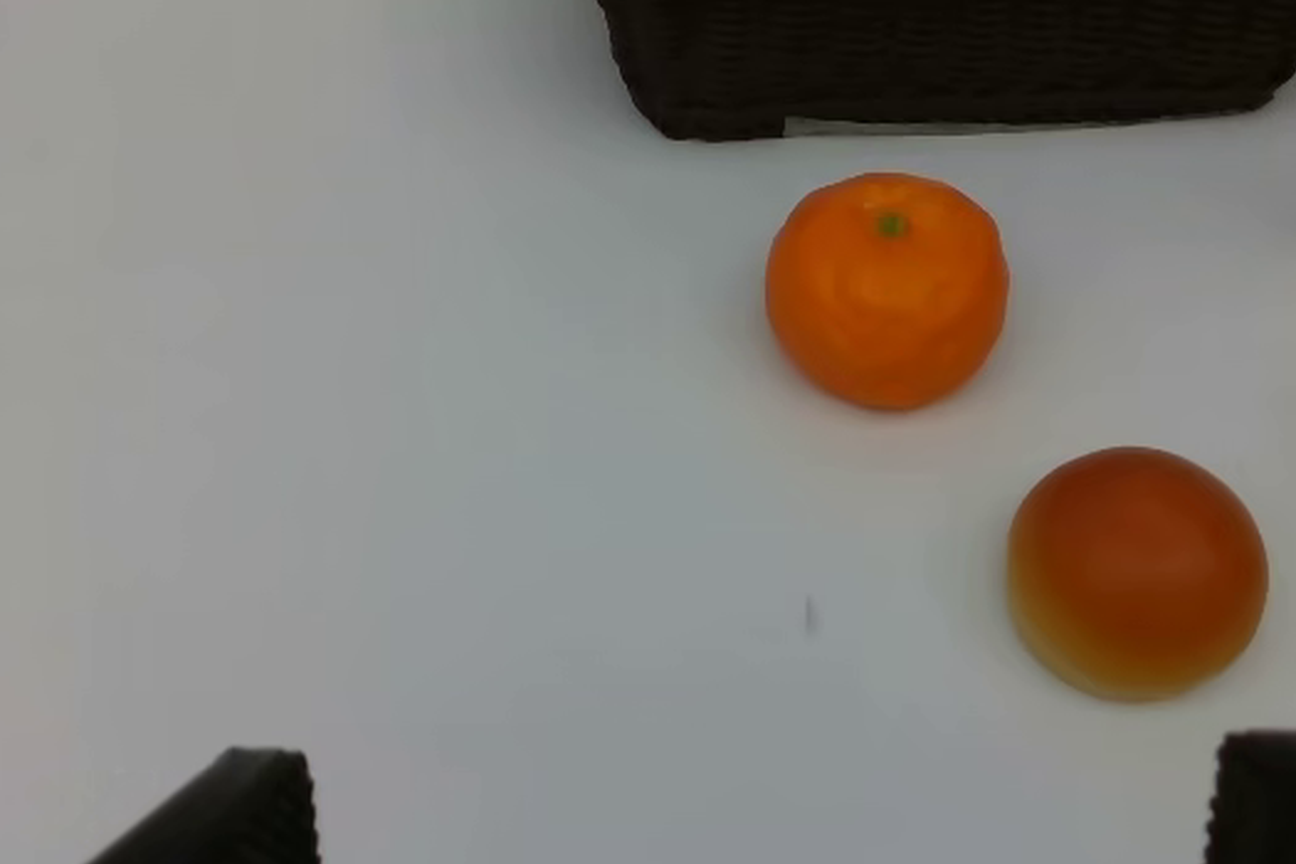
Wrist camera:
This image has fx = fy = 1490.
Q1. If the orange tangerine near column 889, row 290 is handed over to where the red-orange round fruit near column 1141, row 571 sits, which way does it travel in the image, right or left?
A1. Right.

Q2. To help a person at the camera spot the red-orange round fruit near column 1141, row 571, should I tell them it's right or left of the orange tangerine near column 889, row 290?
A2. Right.

